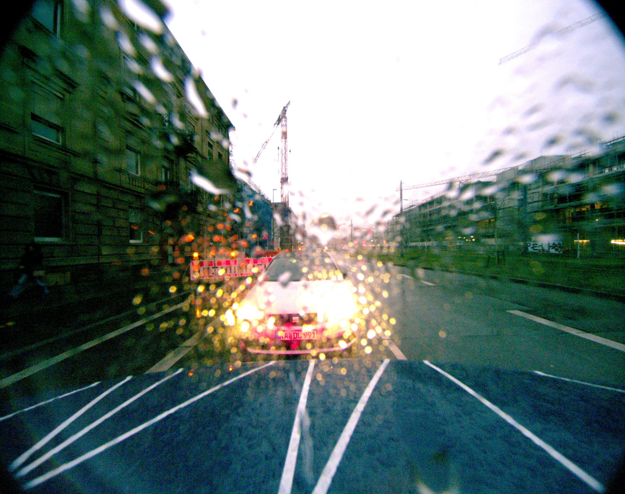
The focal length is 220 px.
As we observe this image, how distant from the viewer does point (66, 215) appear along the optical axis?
8.45 m

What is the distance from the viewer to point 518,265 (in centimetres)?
1647

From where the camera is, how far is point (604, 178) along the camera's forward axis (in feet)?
116

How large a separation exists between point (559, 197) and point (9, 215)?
71554 millimetres

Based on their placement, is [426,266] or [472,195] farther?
[472,195]

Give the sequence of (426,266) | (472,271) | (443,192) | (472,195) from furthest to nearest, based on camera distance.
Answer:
(443,192) → (472,195) → (426,266) → (472,271)

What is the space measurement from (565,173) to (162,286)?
219 feet

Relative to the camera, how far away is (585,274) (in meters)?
11.2

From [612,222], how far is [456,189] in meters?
40.5

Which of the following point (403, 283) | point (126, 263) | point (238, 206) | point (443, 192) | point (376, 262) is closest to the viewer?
point (403, 283)

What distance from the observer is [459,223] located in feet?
226

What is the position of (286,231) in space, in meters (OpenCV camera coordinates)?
(-4.52, -2.90, 35.91)

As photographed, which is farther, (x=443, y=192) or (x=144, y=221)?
(x=443, y=192)

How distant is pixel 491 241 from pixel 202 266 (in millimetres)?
61241

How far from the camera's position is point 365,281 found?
9.80 m

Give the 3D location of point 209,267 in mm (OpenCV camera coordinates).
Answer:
(-4986, 838, 10486)

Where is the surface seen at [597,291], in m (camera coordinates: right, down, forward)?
(8.45, 1.27, 6.54)

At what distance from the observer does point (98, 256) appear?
31.2 ft

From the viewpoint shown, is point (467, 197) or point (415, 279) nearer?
point (415, 279)

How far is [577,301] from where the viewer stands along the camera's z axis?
19.1 ft

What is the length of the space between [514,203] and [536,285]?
59928mm

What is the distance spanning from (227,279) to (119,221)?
5.78m

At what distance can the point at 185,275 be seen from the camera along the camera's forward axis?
10612mm
